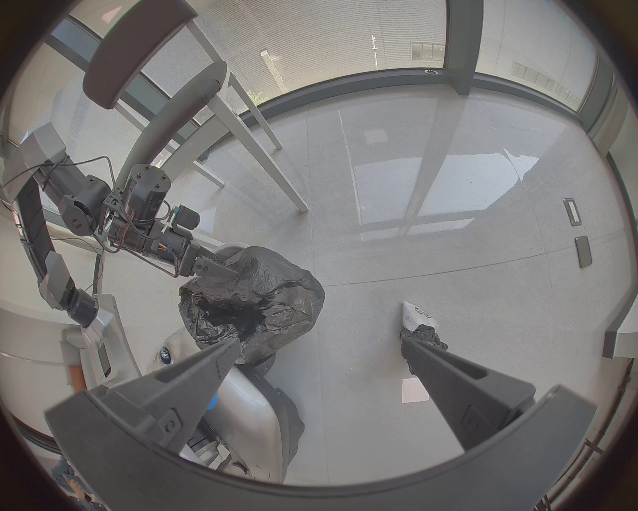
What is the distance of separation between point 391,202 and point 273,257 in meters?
0.40

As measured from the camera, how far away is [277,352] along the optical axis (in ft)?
1.62

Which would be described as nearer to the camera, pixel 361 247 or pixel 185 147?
pixel 185 147

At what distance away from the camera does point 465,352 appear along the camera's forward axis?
33.9 centimetres

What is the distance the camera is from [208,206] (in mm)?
755

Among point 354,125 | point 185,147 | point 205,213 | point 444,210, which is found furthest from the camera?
point 205,213

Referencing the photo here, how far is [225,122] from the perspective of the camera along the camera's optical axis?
22.3 centimetres

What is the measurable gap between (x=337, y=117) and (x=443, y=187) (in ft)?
1.77

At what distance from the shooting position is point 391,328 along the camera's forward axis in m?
0.42

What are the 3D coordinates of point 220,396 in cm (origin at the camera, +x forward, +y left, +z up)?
(25.6, 19.6, -28.0)

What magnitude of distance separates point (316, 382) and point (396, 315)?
0.998 feet

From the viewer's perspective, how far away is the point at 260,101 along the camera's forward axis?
731mm

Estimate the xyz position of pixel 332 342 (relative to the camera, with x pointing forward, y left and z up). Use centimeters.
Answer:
(45.6, -3.8, -24.5)

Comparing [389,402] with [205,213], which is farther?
[205,213]

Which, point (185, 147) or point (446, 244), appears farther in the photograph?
point (446, 244)

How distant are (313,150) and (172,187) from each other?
3.621 ft

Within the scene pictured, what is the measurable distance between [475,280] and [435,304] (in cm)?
14.0

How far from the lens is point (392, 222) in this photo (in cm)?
47.9

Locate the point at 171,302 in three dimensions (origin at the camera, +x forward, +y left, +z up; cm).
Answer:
(69.8, 75.2, -24.0)

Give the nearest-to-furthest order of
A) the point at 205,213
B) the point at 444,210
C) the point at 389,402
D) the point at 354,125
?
the point at 389,402
the point at 444,210
the point at 354,125
the point at 205,213

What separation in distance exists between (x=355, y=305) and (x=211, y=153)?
1.19 metres

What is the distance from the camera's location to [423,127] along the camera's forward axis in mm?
509

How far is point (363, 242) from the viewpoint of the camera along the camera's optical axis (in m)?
0.49
